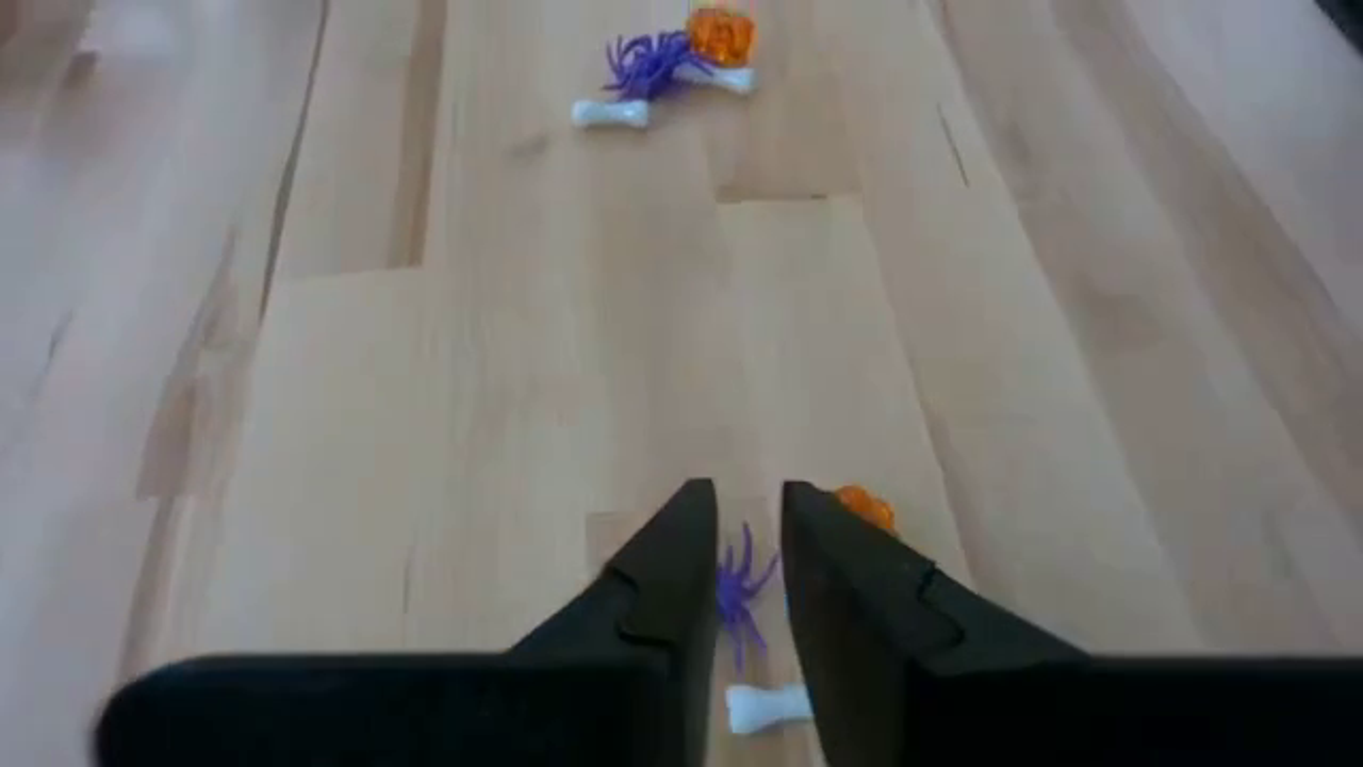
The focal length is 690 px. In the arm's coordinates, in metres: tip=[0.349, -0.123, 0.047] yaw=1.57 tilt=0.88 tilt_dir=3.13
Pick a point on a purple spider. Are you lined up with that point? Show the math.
Purple spider: at (744, 586)
Going straight down, the gripper lands at: (730, 593)
Gap right in the picture ≈ 0.003 m
Gap up in the picture ≈ 0.001 m
Picture right, in the arm's axes = (cos(yaw), sin(yaw)) = (cos(1.57), sin(1.57)) = (0.001, 1.000)
Picture up, in the arm's axes = (-sin(yaw), cos(yaw)) = (-1.000, 0.001)
Move = gap right * picture right + gap up * picture up = 0.003 * (0.001, 1.000) + 0.001 * (-1.000, 0.001) = (-0.001, 0.003) m
Goal = tip + move = (0.349, -0.123) + (-0.001, 0.003) = (0.348, -0.120) m
Distance to move = sqrt((-0.001)^2 + 0.003^2) = 0.003 m
Lined up (within 0.02 m)? 0.003 < 0.02, so yes
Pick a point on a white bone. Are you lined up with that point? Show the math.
White bone: at (765, 710)
Going straight down, the gripper lands at: (730, 593)
Gap right in the picture ≈ 0.006 m
Gap up in the picture ≈ -0.024 m
Picture right, in the arm's axes = (cos(yaw), sin(yaw)) = (cos(1.57), sin(1.57)) = (0.001, 1.000)
Picture up, in the arm's axes = (-sin(yaw), cos(yaw)) = (-1.000, 0.001)
Move = gap right * picture right + gap up * picture up = 0.006 * (0.001, 1.000) + (-0.024) * (-1.000, 0.001) = (0.024, 0.006) m
Goal = tip + move = (0.349, -0.123) + (0.024, 0.006) = (0.373, -0.117) m
Distance to move = sqrt(0.024^2 + 0.006^2) = 0.025 m
Lined up (within 0.02 m)? 0.025 >= 0.02, so no
